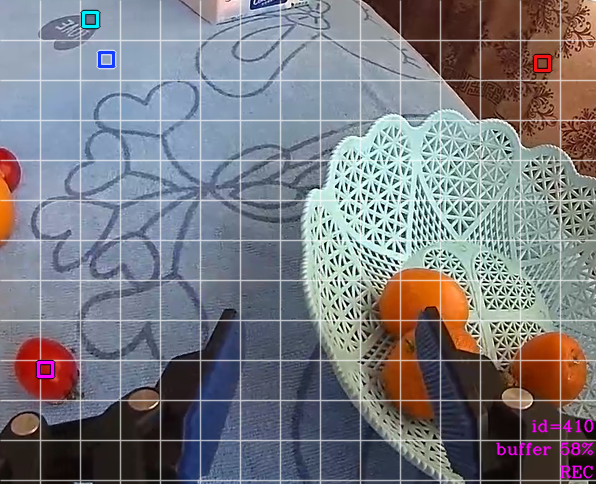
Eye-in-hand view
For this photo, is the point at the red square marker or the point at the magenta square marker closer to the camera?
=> The point at the magenta square marker
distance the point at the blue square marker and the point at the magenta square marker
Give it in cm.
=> 26.1cm
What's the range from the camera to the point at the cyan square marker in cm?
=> 34.1cm
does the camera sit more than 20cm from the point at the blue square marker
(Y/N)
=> Y
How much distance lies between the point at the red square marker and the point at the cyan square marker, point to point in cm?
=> 71.8cm
